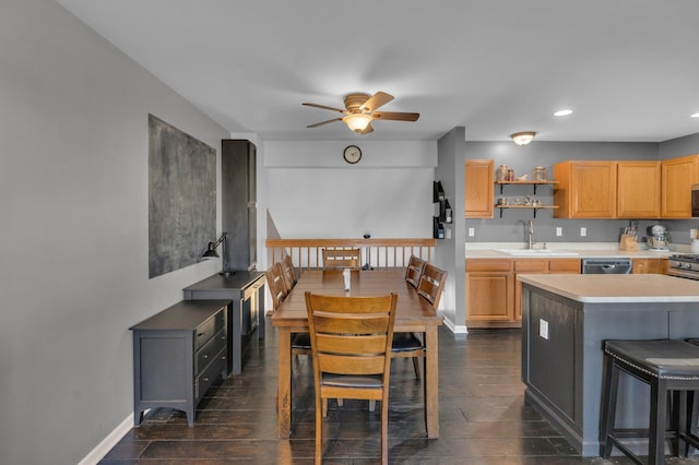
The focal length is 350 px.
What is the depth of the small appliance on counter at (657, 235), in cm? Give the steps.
Edges: (658, 223), (658, 250)
Physical span ≈ 36.1 cm
Apparent span = 250 - 223 = 27 px
Depth = focal length · physical span / apparent span = 350 · 36.1 / 27 = 468.0 cm
